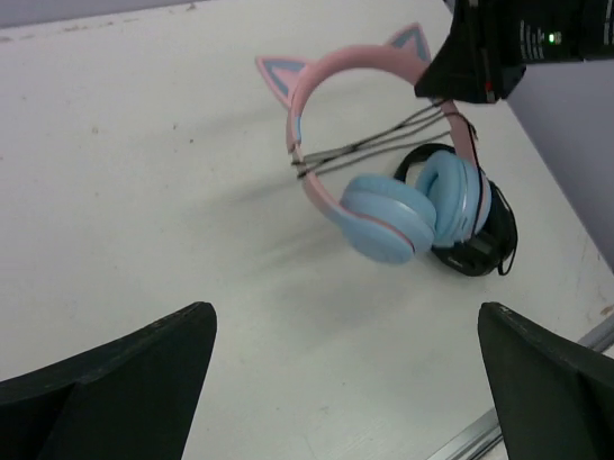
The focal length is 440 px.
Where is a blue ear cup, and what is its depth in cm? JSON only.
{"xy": [384, 203], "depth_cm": 35.4}
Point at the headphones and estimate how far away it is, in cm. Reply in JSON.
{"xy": [394, 222], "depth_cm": 35.2}
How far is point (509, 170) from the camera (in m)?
0.73
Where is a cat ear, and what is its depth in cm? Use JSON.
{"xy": [281, 73], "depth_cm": 38.1}
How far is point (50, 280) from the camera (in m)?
0.46
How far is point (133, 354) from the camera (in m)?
0.10
